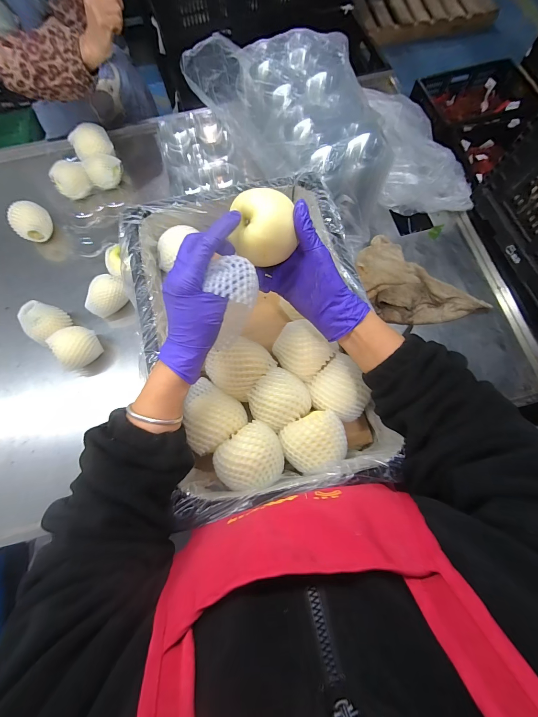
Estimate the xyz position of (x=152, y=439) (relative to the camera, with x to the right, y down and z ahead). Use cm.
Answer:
(-12.3, 8.5, 30.4)

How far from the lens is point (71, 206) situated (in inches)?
31.15

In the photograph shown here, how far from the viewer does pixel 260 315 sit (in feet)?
1.698

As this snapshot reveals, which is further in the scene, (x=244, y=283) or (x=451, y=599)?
(x=244, y=283)

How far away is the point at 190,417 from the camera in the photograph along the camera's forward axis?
401 millimetres

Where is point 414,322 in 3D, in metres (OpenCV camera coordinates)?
(0.357, -0.089, 0.705)

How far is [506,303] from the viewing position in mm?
709

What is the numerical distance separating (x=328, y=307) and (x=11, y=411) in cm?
76.6

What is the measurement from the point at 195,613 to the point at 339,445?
10.45 inches

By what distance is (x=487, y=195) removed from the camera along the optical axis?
663mm

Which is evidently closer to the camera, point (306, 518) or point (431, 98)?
point (306, 518)

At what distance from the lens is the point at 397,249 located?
28.16 inches

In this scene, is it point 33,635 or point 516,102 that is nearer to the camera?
point 33,635

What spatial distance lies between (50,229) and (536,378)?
1.288m

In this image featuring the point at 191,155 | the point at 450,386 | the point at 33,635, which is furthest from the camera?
the point at 191,155

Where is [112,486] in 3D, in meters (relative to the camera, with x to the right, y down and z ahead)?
(-0.157, 0.128, 0.288)

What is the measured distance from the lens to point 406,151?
0.768 metres

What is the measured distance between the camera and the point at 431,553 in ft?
0.632

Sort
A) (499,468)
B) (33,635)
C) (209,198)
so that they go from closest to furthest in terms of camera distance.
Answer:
(33,635) → (499,468) → (209,198)

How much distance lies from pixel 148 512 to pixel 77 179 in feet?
2.962

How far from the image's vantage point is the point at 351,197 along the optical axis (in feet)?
2.096

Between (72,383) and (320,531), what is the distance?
27.62 inches

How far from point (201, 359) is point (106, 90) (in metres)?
0.984
